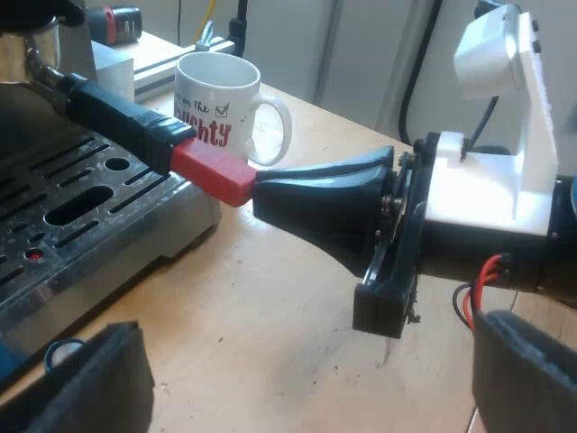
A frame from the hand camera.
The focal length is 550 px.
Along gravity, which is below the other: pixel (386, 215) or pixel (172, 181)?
Pixel (172, 181)
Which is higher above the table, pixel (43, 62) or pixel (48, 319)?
Pixel (43, 62)
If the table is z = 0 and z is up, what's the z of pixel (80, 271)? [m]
0.051 meters
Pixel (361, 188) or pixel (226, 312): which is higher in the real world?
Pixel (361, 188)
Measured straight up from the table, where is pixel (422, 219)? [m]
0.177 meters
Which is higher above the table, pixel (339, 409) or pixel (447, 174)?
Pixel (447, 174)
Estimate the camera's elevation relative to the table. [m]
0.311 meters
